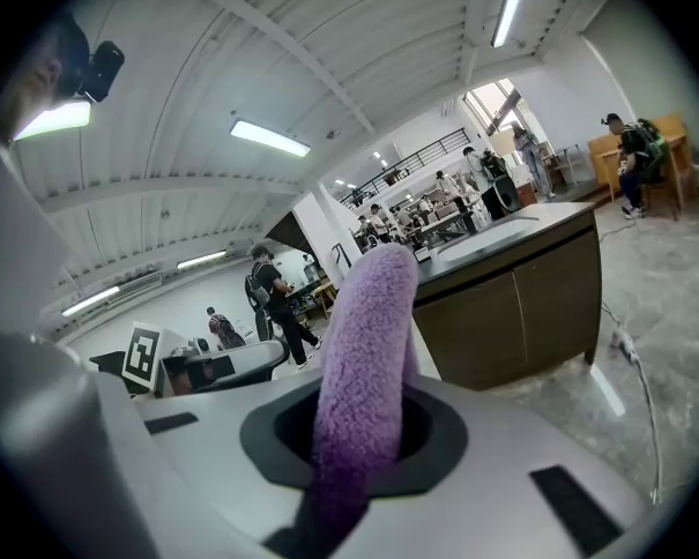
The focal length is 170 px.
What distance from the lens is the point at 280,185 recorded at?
3.069 metres

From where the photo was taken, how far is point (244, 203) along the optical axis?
3.026 m

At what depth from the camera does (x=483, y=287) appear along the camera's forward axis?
0.491 metres

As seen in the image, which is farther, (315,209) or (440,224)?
(315,209)

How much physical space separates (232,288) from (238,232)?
170.4 cm

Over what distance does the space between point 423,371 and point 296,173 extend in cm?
375.1

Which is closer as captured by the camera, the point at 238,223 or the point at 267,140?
the point at 267,140

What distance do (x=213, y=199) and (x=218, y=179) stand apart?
20.52 inches

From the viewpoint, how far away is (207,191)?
1.953 meters

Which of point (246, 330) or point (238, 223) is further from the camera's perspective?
point (246, 330)

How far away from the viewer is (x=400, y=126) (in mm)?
2500

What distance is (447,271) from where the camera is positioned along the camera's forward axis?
0.522 meters

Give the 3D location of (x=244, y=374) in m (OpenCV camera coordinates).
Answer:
(-0.101, 0.090, 0.141)

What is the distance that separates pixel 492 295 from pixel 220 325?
180.17 inches

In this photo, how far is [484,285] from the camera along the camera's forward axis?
489 mm

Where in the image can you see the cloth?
(364, 330)

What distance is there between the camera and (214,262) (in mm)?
4335

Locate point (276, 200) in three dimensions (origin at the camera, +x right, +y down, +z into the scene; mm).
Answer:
(-1675, -1808, 3663)
